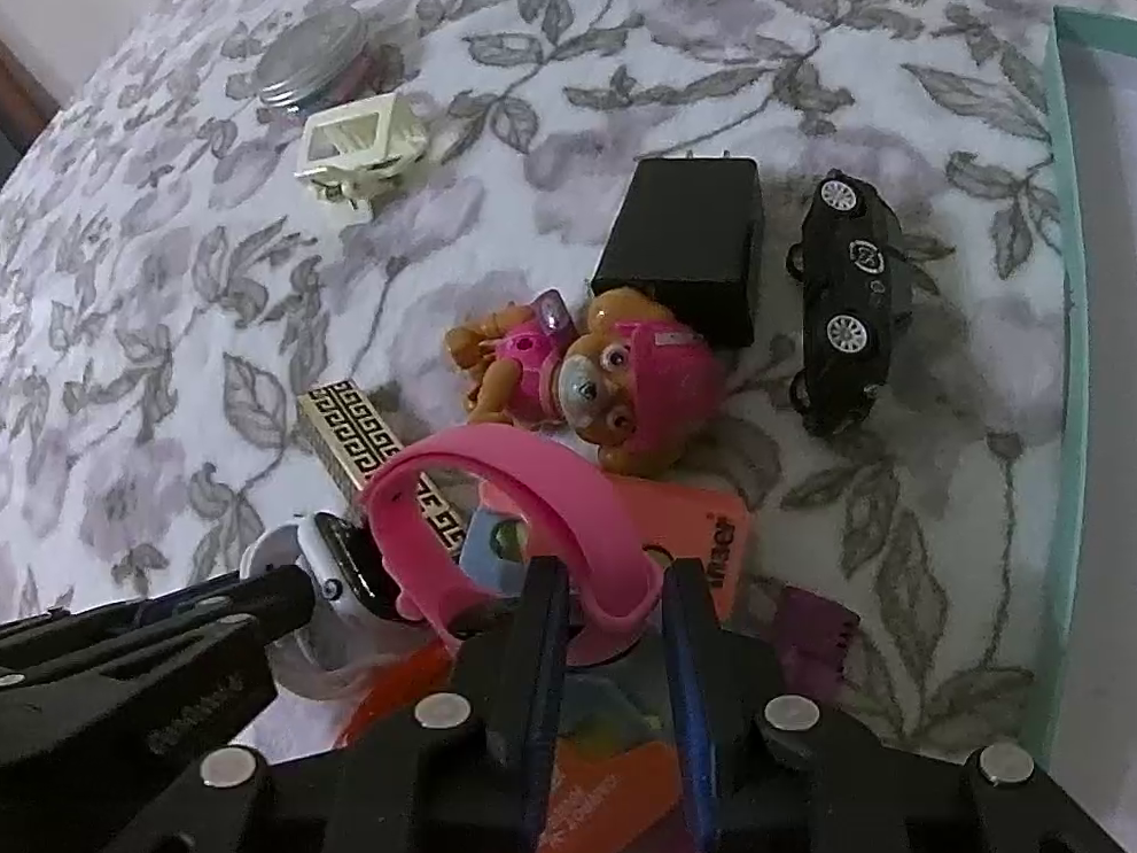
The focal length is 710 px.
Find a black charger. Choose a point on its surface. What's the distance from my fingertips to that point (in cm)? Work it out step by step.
Where the fingertips would meet: pixel (612, 585), depth ≈ 12.9 cm
Black charger: pixel (693, 249), depth ≈ 18.2 cm
Ahead = object depth - fingertip depth = 18.2 - 12.9 = 5.3 cm
Right of the fingertips ≈ 2.2 cm
Down from the fingertips ≈ -7.3 cm
Distance = √(ahead² + right² + down²) = √(5.3² + 2.2² + (-7.3)²) = 9.3 cm
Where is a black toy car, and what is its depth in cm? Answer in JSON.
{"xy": [854, 301], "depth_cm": 16.1}
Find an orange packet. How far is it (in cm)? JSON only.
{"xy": [596, 800], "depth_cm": 13.2}
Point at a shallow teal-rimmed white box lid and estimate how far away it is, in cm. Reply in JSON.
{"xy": [1083, 318], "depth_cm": 14.2}
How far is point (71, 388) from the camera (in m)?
0.291
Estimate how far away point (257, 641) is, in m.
0.121
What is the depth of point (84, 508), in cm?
24.8
